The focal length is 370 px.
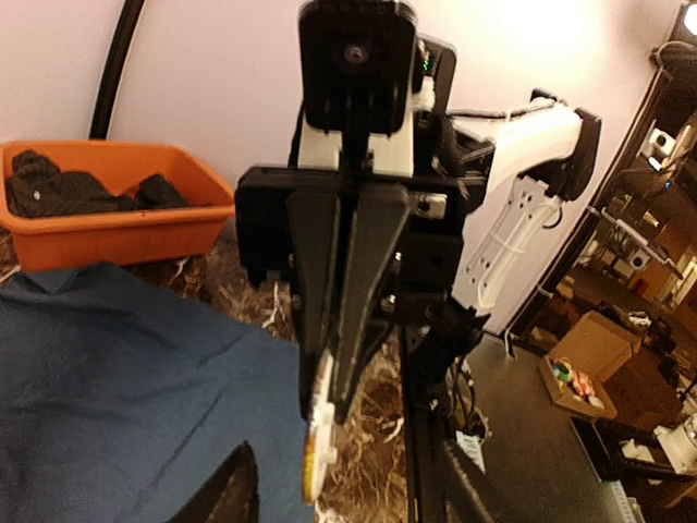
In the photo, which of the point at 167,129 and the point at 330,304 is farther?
the point at 167,129

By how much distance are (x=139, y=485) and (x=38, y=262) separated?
295mm

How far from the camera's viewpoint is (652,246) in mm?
531

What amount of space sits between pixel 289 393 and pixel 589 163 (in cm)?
45.3

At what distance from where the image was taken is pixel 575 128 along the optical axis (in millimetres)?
332

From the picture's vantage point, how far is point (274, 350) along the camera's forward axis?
479 millimetres

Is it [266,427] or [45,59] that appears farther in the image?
[45,59]

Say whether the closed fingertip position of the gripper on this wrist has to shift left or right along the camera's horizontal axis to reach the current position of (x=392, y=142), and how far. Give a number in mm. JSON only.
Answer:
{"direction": "right", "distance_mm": 21}

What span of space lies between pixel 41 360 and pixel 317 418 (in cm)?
38.0

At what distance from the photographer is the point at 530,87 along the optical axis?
565mm

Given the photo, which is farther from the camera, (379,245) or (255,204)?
(255,204)

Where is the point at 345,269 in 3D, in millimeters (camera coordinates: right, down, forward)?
(2, 2, 120)

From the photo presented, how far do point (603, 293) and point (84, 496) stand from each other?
0.980 m

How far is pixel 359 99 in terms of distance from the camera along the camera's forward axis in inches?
4.62

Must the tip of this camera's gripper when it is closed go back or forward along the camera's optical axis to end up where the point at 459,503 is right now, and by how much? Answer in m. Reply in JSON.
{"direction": "back", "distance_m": 0.024}

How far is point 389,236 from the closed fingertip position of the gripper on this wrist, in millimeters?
74

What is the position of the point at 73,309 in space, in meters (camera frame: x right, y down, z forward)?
(-0.313, 0.055, 0.362)

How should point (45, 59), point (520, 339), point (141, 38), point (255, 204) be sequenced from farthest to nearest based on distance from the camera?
point (520, 339)
point (141, 38)
point (45, 59)
point (255, 204)

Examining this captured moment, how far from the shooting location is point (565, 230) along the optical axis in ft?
2.225

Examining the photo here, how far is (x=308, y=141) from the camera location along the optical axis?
6.18 inches

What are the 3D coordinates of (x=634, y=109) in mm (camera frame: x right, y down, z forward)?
(591, -307, 542)

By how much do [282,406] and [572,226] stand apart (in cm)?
65.6

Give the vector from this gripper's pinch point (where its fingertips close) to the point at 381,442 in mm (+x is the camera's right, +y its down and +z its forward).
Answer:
(50, 168, 332)

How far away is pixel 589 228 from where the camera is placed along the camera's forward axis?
0.653 m

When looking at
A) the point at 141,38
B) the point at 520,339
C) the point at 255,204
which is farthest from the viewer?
the point at 520,339

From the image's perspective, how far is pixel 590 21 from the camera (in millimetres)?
485

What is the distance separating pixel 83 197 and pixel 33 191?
0.308 ft
